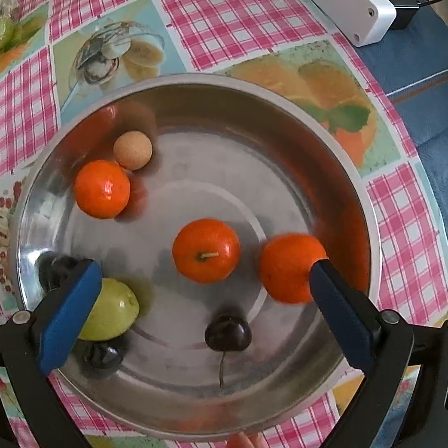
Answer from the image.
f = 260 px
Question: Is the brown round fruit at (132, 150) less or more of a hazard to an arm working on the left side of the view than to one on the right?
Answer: more

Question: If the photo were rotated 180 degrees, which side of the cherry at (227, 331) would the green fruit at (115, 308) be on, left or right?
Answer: right

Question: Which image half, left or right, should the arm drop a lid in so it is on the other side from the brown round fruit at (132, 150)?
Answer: right

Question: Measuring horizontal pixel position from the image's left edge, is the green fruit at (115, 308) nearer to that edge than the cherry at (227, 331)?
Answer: yes

